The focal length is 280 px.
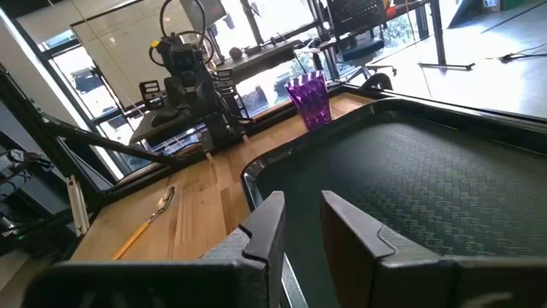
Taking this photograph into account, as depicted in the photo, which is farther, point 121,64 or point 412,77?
point 412,77

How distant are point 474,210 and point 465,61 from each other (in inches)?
123.39

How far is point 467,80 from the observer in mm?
2405

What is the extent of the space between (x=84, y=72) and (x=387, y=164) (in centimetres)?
350.7

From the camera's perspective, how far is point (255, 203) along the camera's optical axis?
1.412 feet

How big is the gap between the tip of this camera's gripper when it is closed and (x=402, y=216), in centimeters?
25.3

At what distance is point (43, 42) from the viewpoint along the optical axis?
9.242 feet

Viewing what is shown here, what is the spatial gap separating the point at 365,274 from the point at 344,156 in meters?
0.427

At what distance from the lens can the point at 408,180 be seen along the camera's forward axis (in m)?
0.365

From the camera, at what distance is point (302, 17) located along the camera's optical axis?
2934mm

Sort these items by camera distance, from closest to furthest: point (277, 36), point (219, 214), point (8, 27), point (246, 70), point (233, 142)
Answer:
point (219, 214)
point (233, 142)
point (246, 70)
point (277, 36)
point (8, 27)

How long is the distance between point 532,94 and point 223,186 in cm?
227.4

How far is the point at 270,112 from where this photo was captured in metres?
0.825

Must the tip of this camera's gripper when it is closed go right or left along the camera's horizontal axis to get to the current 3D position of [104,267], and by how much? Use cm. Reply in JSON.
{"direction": "left", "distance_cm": 3.2}

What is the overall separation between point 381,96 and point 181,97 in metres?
0.433

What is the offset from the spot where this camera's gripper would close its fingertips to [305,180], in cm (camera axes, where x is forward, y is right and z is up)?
(35.0, 3.4, -2.4)

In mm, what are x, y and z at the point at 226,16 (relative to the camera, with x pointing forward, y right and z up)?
(1199, -229, 601)

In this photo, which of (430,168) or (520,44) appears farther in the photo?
(520,44)

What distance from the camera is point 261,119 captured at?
2.650 ft

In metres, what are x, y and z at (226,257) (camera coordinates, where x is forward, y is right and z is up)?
(0.058, -0.011, -0.022)

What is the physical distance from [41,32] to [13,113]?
309.2 cm

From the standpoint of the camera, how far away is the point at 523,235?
0.807ft

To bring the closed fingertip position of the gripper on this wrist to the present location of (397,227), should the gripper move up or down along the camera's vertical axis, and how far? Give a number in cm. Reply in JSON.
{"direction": "down", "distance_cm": 6.2}

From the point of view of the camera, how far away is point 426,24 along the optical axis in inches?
125.12

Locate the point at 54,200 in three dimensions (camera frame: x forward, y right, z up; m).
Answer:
(0.792, -0.649, -0.132)

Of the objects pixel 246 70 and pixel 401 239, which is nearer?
pixel 401 239

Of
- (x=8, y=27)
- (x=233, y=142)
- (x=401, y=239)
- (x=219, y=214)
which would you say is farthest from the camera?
(x=8, y=27)
